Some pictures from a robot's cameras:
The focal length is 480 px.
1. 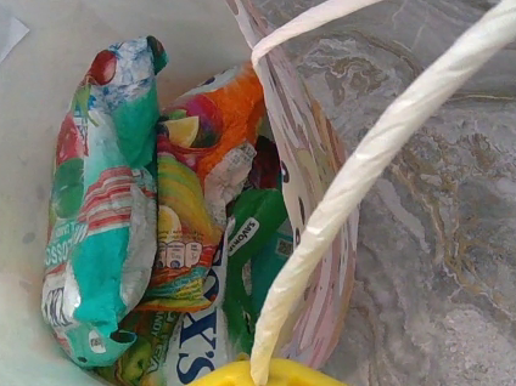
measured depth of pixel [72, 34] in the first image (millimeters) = 245
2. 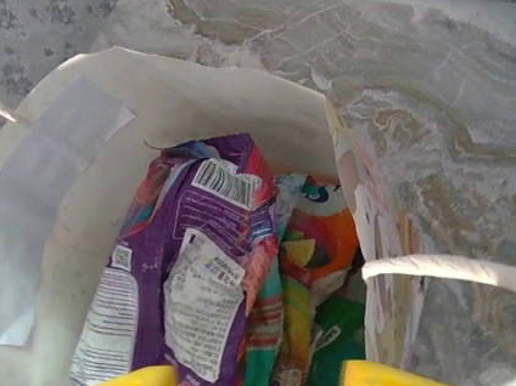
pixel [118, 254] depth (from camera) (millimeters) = 229
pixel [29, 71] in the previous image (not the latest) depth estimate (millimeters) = 246
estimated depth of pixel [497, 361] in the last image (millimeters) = 341
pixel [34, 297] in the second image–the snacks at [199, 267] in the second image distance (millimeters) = 109
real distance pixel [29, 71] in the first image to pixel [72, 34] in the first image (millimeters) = 29
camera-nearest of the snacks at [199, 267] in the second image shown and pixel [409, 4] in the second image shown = snacks at [199, 267] in the second image shown
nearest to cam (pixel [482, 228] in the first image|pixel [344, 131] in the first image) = pixel [482, 228] in the first image
